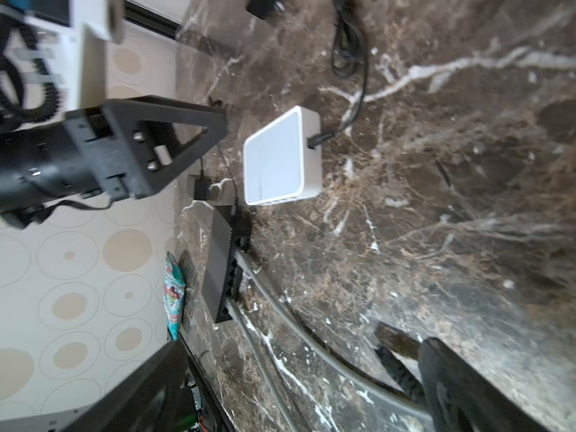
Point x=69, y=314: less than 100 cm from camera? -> yes
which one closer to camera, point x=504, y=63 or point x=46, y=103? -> Point x=504, y=63, by the look of it.
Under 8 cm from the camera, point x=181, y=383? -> no
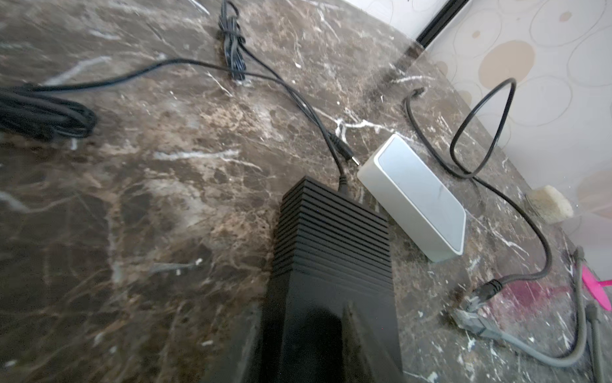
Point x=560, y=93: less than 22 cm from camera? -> no
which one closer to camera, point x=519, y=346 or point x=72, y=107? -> Point x=72, y=107, by the look of it.
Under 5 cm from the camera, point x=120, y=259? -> no
